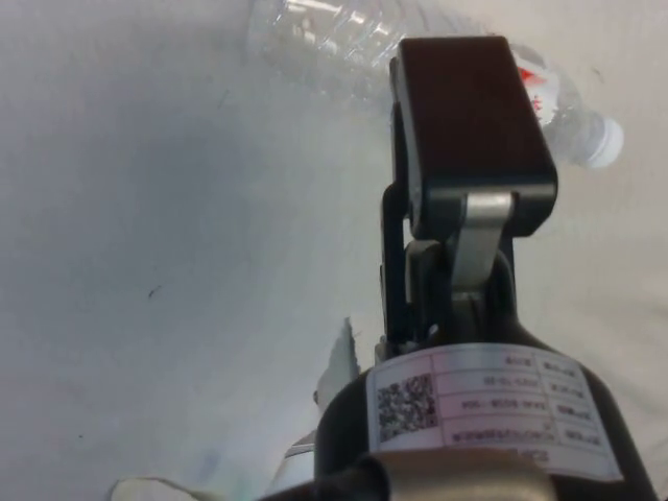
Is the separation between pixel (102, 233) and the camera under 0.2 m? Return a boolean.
false
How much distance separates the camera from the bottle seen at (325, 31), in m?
approximately 0.295 m
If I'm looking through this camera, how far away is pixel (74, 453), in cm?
approximately 61.9 cm
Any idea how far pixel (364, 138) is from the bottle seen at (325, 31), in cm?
approximately 11.8 cm
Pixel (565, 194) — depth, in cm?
approximately 46.2 cm
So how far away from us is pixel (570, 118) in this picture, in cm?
approximately 35.5 cm
